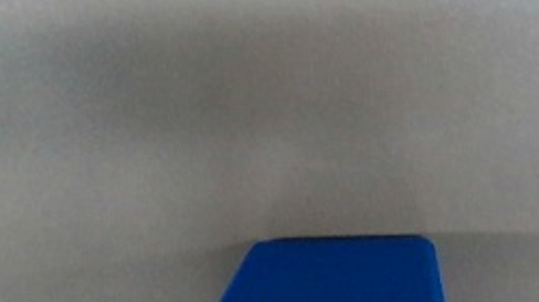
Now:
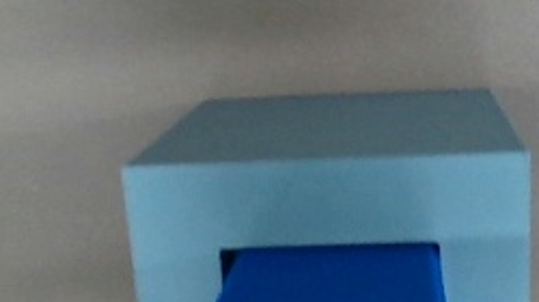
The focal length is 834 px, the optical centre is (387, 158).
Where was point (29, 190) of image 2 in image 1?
out of view
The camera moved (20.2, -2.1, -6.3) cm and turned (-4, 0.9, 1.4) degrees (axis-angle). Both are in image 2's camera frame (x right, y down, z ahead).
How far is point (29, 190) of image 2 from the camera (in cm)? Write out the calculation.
In image 1: out of view, so can't triangulate
Estimated depth ≈ 26.7 cm
